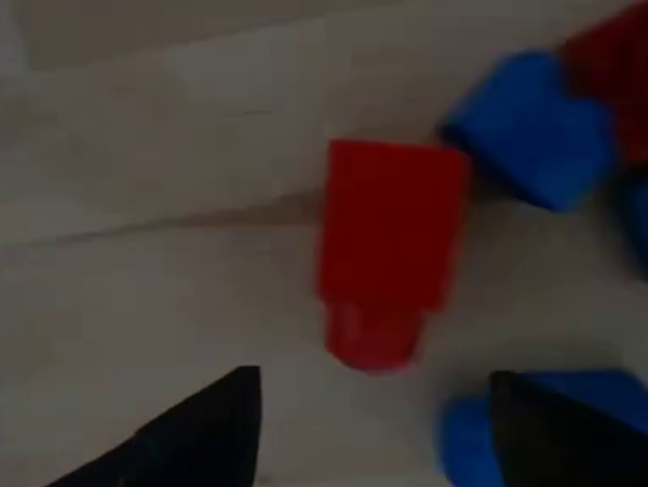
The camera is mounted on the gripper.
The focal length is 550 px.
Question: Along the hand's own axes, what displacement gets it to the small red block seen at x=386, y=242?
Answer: Right: 0.003 m, then up: 0.023 m, then forward: 0.026 m

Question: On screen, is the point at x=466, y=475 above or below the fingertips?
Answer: Below

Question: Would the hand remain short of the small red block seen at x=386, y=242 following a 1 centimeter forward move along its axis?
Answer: Yes

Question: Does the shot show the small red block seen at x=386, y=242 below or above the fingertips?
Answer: Above

